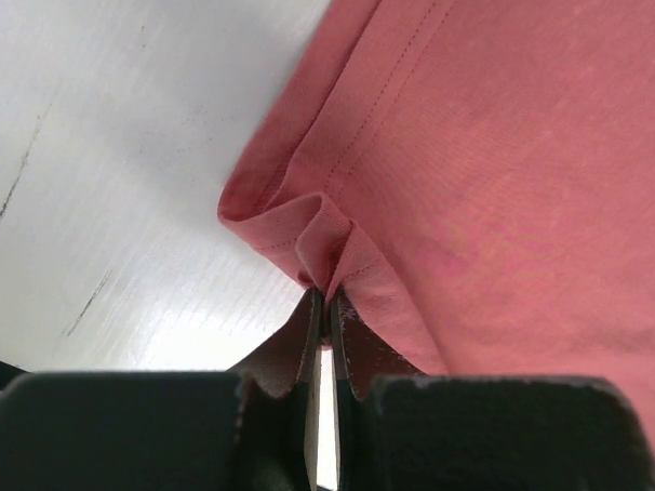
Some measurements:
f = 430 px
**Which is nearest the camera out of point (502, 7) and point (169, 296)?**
Point (502, 7) is in front.

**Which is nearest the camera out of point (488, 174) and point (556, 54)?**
Point (556, 54) is in front.

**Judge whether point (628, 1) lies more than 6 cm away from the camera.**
Yes.

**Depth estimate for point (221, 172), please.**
The depth is 15.5 cm.

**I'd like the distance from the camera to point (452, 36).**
The depth is 14.2 cm.

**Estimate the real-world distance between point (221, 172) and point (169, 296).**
Roughly 5.8 cm in a straight line.

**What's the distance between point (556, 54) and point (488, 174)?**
About 4.7 cm.

